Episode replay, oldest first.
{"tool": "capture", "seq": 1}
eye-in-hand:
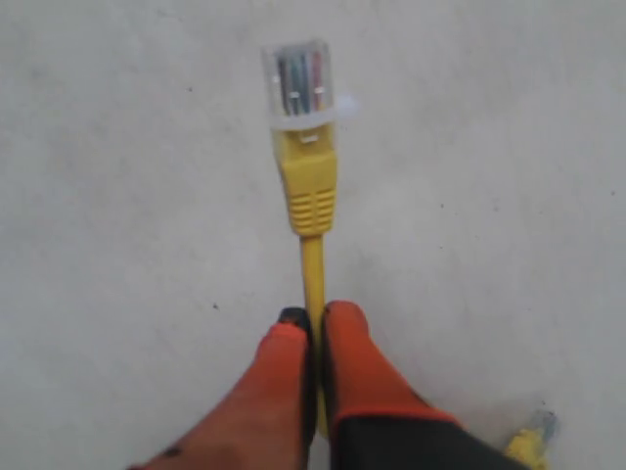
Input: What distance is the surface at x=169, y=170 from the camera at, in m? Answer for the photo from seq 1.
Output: 0.177 m
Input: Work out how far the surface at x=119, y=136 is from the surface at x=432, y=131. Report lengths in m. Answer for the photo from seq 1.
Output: 0.118 m
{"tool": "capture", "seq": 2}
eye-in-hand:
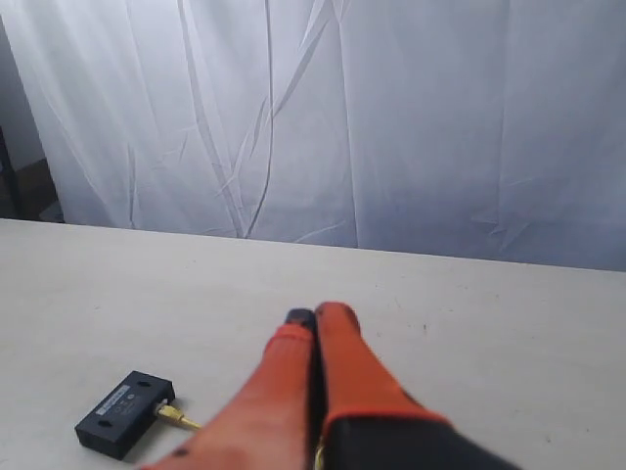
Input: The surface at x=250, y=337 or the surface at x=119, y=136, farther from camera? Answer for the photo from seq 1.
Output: The surface at x=250, y=337
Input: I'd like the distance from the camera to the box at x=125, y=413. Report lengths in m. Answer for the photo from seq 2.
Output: 0.479 m
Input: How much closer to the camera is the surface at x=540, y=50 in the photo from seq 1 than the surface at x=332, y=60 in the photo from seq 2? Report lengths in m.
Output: 0.625 m
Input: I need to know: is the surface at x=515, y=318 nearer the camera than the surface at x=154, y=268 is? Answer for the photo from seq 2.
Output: Yep
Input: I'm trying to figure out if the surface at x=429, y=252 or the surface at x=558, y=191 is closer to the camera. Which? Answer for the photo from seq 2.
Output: The surface at x=558, y=191
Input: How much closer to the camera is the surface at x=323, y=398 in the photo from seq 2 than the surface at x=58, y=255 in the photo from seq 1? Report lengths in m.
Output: 0.076 m
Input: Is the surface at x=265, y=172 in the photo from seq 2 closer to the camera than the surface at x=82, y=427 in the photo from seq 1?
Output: Nope
